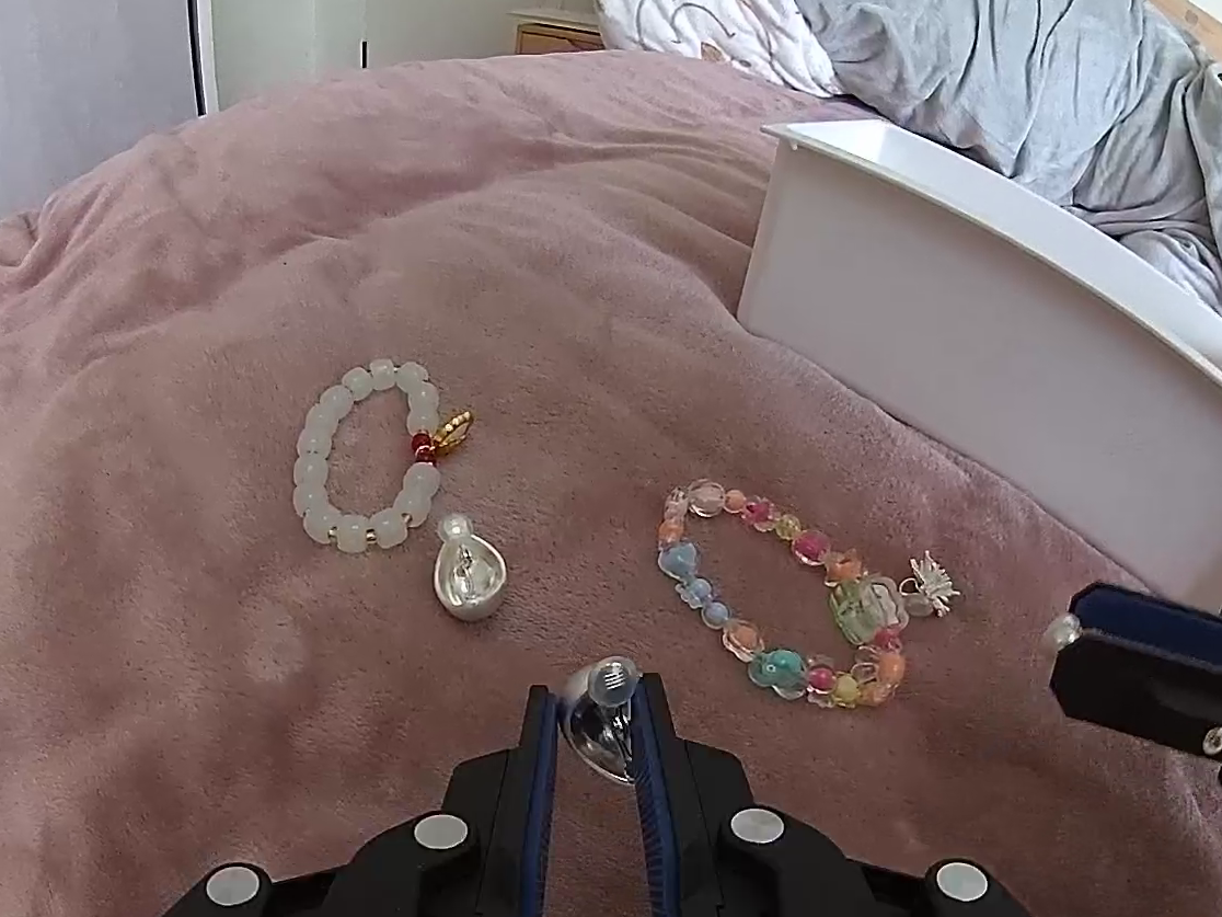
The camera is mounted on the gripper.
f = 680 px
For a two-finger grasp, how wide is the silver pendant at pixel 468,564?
2 cm
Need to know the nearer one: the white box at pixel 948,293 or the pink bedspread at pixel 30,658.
The pink bedspread is in front.
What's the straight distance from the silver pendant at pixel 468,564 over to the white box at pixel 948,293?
The distance is about 20 cm.
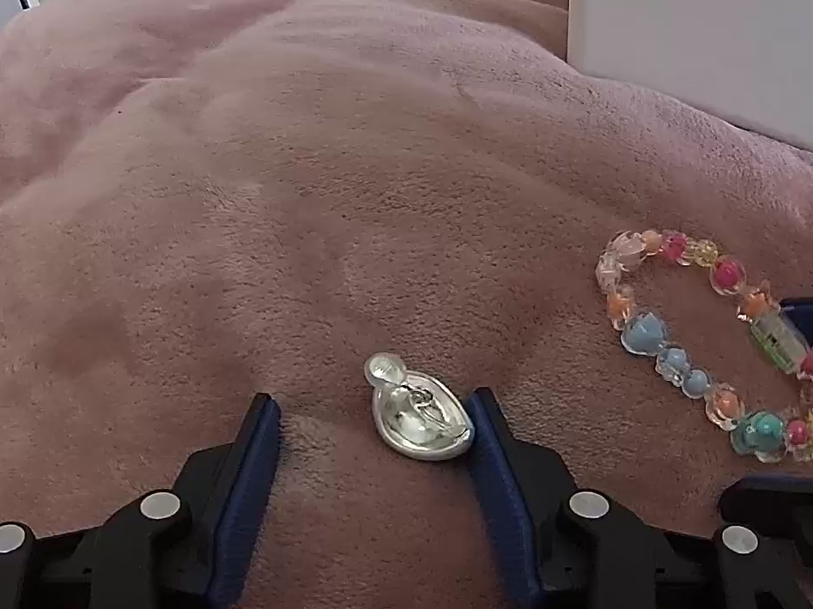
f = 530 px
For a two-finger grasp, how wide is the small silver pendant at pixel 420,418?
2 cm
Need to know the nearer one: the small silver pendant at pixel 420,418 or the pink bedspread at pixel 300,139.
The small silver pendant is in front.
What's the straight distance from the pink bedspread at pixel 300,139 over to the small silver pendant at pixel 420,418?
The distance is about 11 cm.
